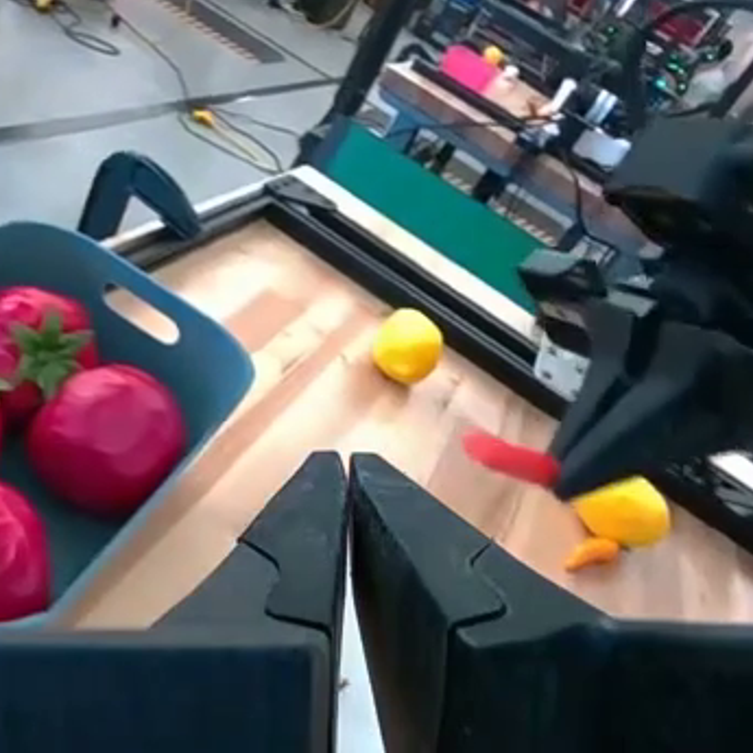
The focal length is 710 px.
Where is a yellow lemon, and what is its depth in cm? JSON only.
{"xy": [409, 337], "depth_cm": 53.1}
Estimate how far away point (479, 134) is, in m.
1.631
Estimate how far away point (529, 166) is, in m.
1.609
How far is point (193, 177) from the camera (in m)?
2.888
